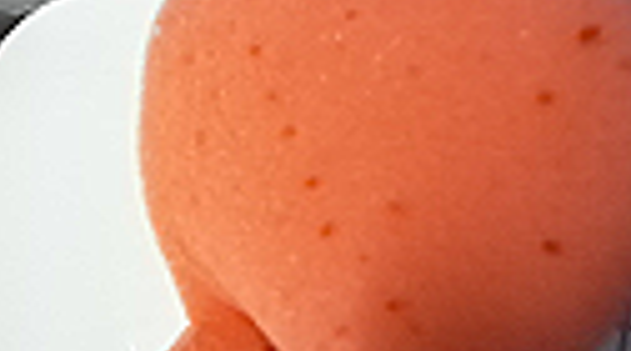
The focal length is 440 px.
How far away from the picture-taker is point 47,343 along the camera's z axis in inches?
14.15

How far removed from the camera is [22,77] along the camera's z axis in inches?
12.97

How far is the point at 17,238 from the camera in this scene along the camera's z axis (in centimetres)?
37.2

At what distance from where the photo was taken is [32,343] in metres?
0.363

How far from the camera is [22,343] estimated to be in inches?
14.37

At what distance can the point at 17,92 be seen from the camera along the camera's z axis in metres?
0.336

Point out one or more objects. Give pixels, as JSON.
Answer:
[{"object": "sponge", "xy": [398, 162]}, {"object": "white lid", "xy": [62, 223]}]
